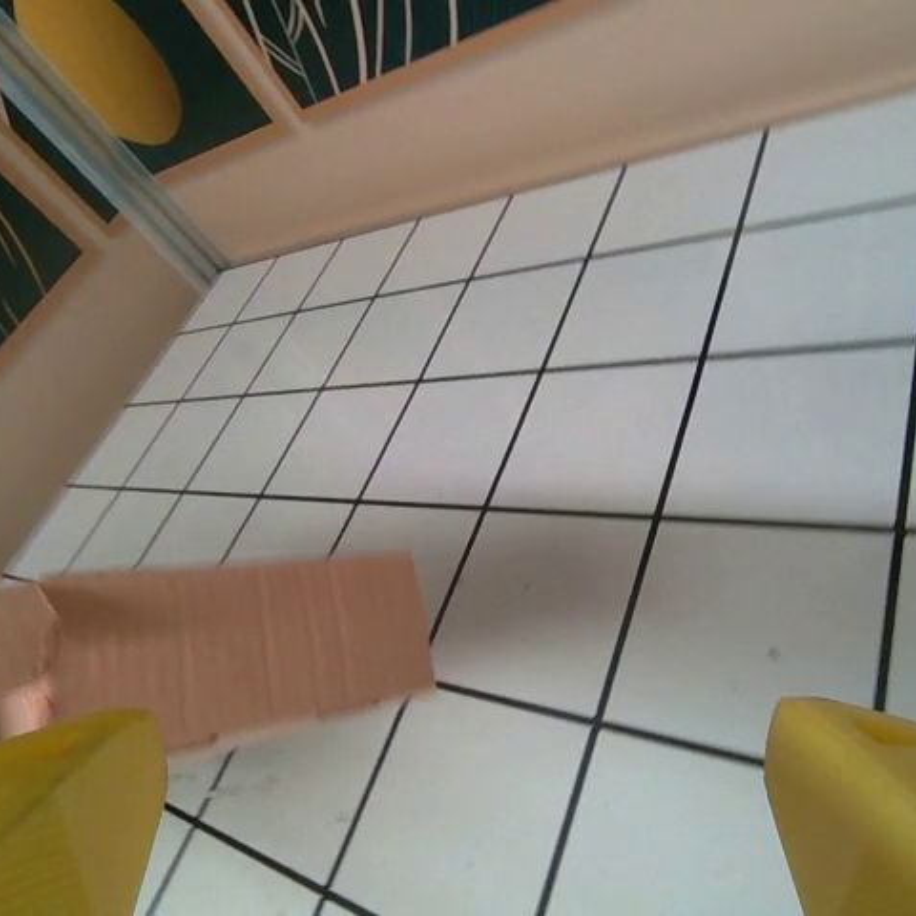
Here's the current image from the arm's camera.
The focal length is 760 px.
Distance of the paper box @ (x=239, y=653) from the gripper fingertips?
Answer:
roughly 10.3 cm
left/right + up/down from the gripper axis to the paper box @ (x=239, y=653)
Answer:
5.2 cm to the left, then 5.0 cm down
